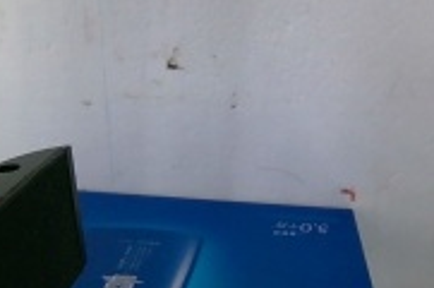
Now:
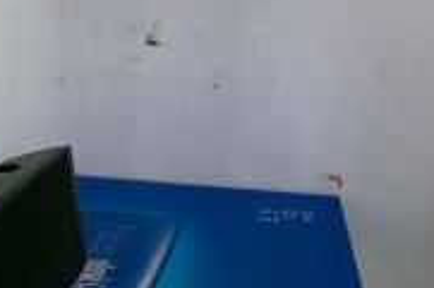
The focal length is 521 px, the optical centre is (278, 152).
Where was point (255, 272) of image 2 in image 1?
[274, 285]
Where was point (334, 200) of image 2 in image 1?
[348, 212]
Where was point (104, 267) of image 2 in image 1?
[132, 282]
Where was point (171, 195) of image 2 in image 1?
[192, 210]
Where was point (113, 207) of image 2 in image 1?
[138, 223]
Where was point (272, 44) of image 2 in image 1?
[286, 65]
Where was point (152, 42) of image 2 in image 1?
[172, 65]
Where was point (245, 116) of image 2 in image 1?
[262, 134]
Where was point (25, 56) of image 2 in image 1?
[53, 81]
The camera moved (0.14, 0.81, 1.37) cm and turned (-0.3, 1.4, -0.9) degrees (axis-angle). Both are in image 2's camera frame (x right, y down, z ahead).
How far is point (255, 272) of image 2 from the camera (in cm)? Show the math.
Same point in image 1: (274, 285)
Lens distortion: small
Without the rotation = (274, 285) rotated by (0.3, -1.4, 0.9) degrees = (259, 282)
Disparity in y = 282 - 272 = 10 px
Pixels from centre = 282 - 152 = 130 px
Depth = (focal length * move down - pixels from centre * move ahead) / disparity = (521 * 0.81 - 130 * 1.37) / 10 = (422.01 - 178.1) / 10 = 243.91 / 10 = 24.4 cm
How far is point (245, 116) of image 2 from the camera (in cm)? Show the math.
Same point in image 1: (262, 134)
Lens distortion: small
Without the rotation = (262, 134) rotated by (0.3, -1.4, 0.9) degrees = (250, 131)
Disparity in y = 131 - 116 = 15 px
Pixels from centre = 131 - 152 = -21 px
Depth = (focal length * move down - pixels from centre * move ahead) / disparity = (521 * 0.81 - (-21) * 1.37) / 15 = (422.01 - (-28.77)) / 15 = 450.78 / 15 = 30.1 cm
